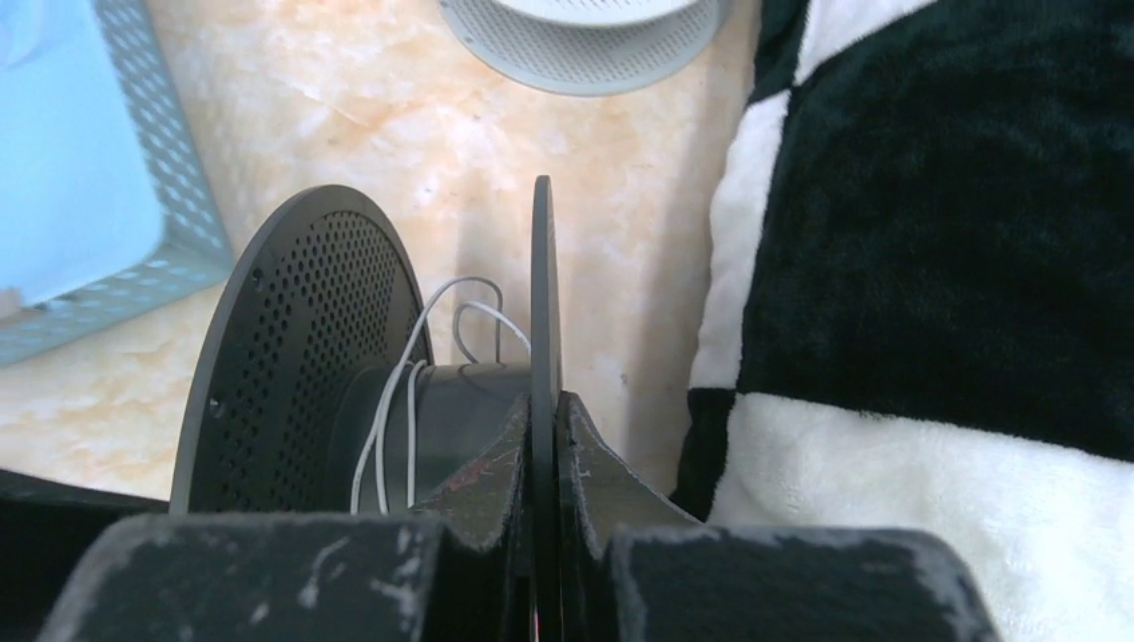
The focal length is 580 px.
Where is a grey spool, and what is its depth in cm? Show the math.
Pixel: (573, 60)
Endpoints: (468, 48), (704, 48)
Apparent size = 704 − 468 = 236 px
True size ≈ 14.8 cm
Depth = focal length × true size ÷ apparent size = 580 × 14.8 ÷ 236 = 36.4 cm
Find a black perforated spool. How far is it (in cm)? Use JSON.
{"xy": [320, 300], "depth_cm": 15.7}
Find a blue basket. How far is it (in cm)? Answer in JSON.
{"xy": [104, 230], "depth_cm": 32.7}
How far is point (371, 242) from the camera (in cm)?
18.9
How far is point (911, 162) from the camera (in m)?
0.19
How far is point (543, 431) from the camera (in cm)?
11.4
